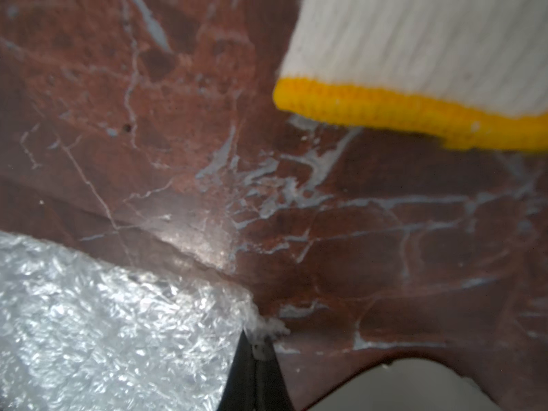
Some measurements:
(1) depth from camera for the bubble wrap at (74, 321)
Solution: 10.4 centimetres from the camera.
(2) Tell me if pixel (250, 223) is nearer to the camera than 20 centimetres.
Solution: Yes.
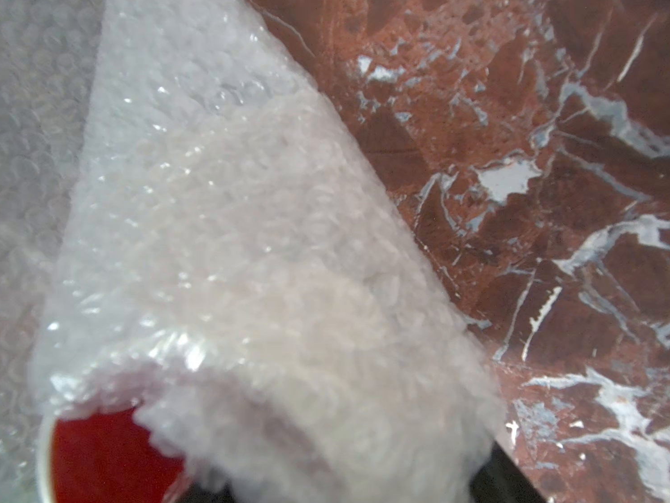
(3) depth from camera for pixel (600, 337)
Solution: 11.1 centimetres from the camera.
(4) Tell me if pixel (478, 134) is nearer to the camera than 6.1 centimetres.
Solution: No.
